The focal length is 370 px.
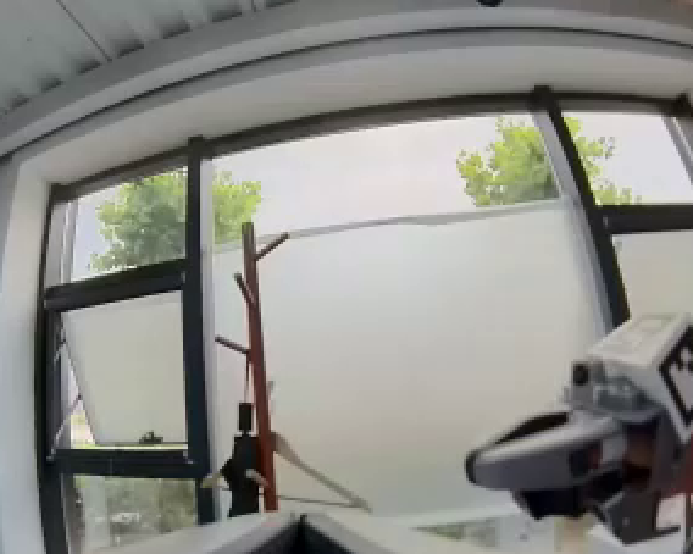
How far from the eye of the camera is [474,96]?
5.638ft

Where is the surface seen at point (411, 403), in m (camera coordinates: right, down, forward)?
(0.259, 0.484, 1.372)

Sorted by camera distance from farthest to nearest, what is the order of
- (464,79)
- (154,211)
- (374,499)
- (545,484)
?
(154,211)
(464,79)
(374,499)
(545,484)

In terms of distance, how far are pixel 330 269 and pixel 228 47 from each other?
3.397 feet

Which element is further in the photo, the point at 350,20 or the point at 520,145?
the point at 520,145

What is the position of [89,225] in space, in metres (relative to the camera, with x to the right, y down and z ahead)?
(-1.470, -0.343, 1.832)

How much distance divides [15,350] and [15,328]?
110 millimetres

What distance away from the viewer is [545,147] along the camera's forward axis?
5.461 feet

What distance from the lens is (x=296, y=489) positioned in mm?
1311

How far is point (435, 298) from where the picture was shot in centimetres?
148.3

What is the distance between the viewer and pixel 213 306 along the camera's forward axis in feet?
5.094

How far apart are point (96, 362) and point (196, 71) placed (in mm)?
1495

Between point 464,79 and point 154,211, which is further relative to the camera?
point 154,211

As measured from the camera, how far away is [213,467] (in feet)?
4.142

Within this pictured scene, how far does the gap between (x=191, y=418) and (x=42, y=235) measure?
137.5 centimetres

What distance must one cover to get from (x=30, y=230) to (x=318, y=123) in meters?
1.605

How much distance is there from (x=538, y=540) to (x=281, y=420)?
1222 millimetres

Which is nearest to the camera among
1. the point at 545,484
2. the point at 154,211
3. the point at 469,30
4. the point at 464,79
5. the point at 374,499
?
the point at 545,484

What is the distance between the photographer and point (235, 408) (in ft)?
4.669

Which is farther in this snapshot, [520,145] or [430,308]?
[520,145]

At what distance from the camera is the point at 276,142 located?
5.827 ft

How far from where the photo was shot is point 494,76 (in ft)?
5.245

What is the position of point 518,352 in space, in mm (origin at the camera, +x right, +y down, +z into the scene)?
(681, 281, 1392)
